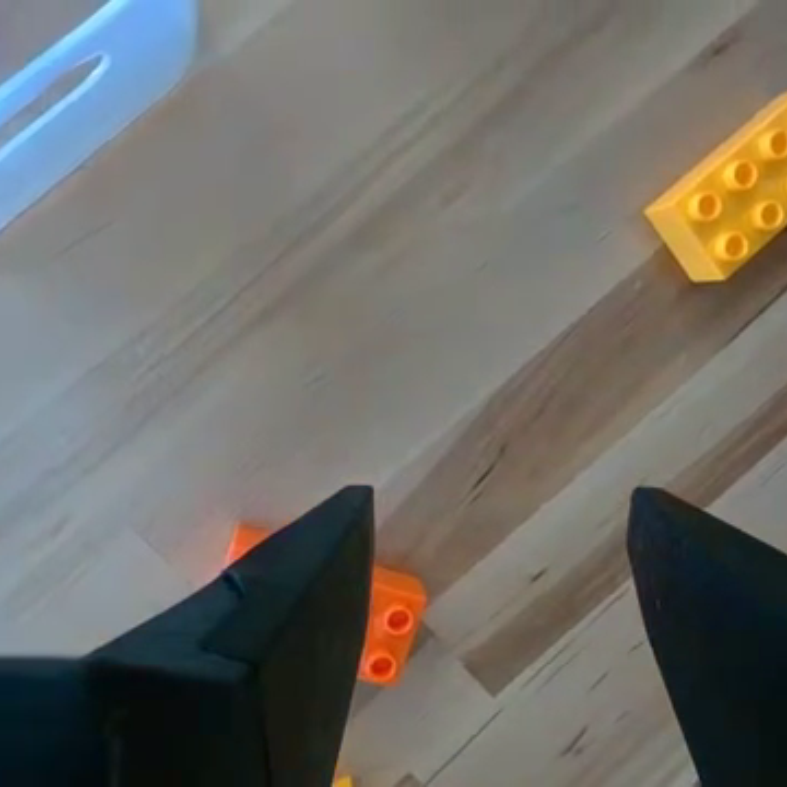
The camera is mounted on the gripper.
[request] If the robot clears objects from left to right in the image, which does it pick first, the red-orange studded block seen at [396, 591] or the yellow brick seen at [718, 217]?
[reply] the red-orange studded block
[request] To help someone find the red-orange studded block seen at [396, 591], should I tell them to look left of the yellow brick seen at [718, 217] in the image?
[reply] yes
